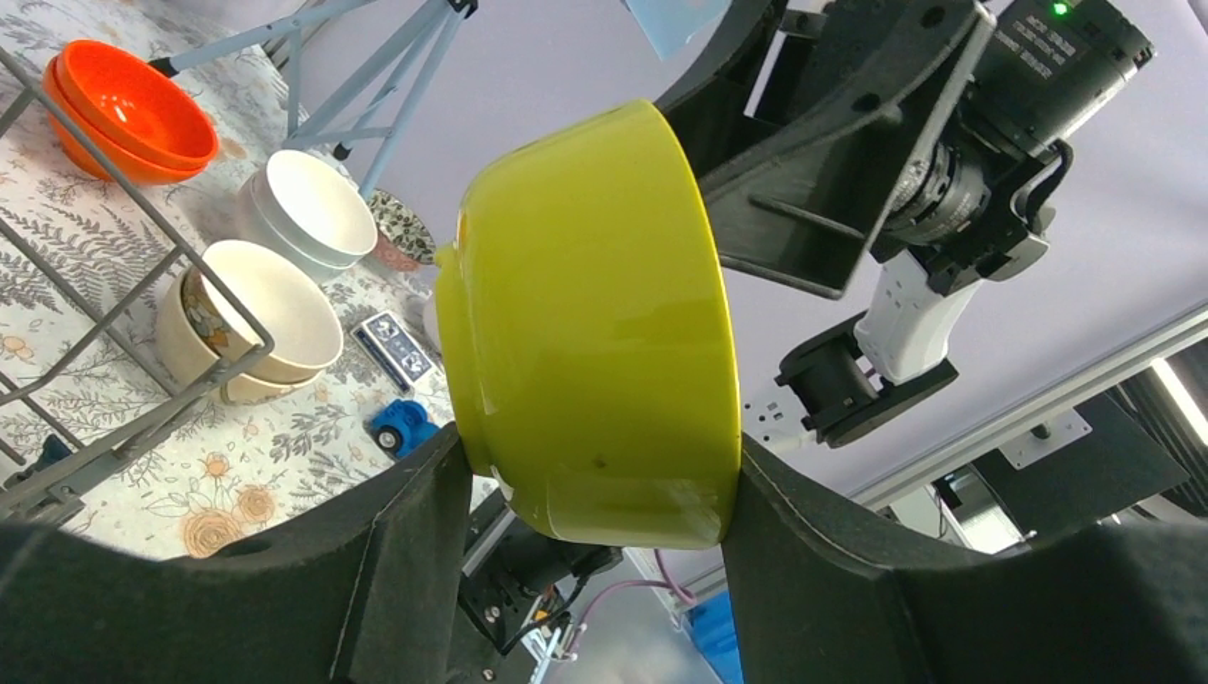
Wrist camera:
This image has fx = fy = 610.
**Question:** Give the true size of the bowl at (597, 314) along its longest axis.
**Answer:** ~0.088 meters

